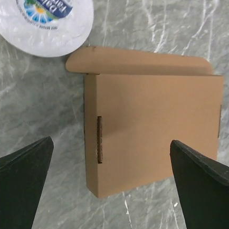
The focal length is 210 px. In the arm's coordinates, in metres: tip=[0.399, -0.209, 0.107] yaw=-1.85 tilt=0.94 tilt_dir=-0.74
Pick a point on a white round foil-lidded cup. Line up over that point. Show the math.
White round foil-lidded cup: at (38, 17)
Spot straight below the gripper: (70, 129)
Offset right in the picture: about -0.045 m
Offset up in the picture: about 0.088 m
Picture right, in the arm's axes = (cos(yaw), sin(yaw)) = (cos(-1.85), sin(-1.85)) = (-0.276, -0.961)
Picture up, in the arm's axes = (-sin(yaw), cos(yaw)) = (0.961, -0.276)
Move = offset right * picture right + offset up * picture up = -0.045 * (-0.276, -0.961) + 0.088 * (0.961, -0.276) = (0.097, 0.019) m
New position = tip + move = (0.399, -0.209) + (0.097, 0.019) = (0.496, -0.190) m
Distance to move = sqrt(0.097^2 + 0.019^2) = 0.099 m
Lined up to begin with (within 0.02 m)? 0.099 >= 0.02, so no
